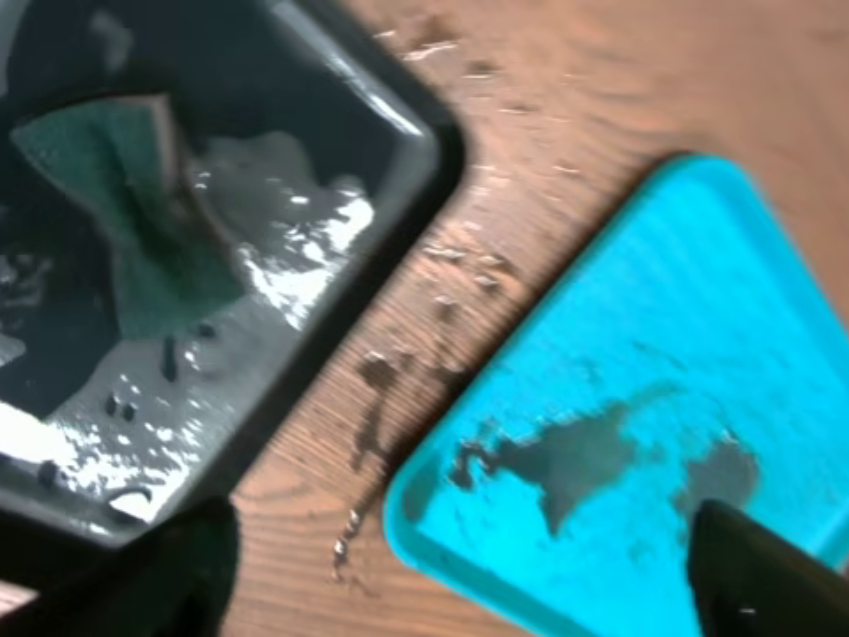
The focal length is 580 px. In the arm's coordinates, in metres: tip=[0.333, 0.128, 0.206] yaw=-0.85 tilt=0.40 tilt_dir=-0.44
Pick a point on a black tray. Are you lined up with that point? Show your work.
Black tray: pixel (262, 64)
Spot straight below the gripper: (307, 273)
Offset right in the image ≈ -0.013 m
Offset up in the image ≈ 0.091 m
Image right, in the arm's axes = (cos(yaw), sin(yaw)) = (cos(-0.85), sin(-0.85)) = (0.660, -0.751)
Image up, in the arm's axes = (-sin(yaw), cos(yaw)) = (0.751, 0.660)
Move = offset right × image right + offset up × image up = -0.013 × (0.660, -0.751) + 0.091 × (0.751, 0.660) = (0.060, 0.070) m
Target = tip + move = (0.333, 0.128) + (0.060, 0.070) = (0.393, 0.198) m
Length of the move = √(0.060² + 0.070²) = 0.092 m
Lined up (within 0.02 m)? 0.092 ≥ 0.02, so no
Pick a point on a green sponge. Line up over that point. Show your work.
Green sponge: pixel (101, 147)
Spot straight below the gripper: (307, 273)
Offset right in the image ≈ -0.076 m
Offset up in the image ≈ 0.057 m
Image right, in the arm's axes = (cos(yaw), sin(yaw)) = (cos(-0.85), sin(-0.85)) = (0.660, -0.751)
Image up, in the arm's axes = (-sin(yaw), cos(yaw)) = (0.751, 0.660)
Move = offset right × image right + offset up × image up = -0.076 × (0.660, -0.751) + 0.057 × (0.751, 0.660) = (-0.007, 0.095) m
Target = tip + move = (0.333, 0.128) + (-0.007, 0.095) = (0.326, 0.223) m
Length of the move = √((-0.007)² + 0.095²) = 0.095 m
Lined up before moving (within 0.02 m)? 0.095 ≥ 0.02, so no
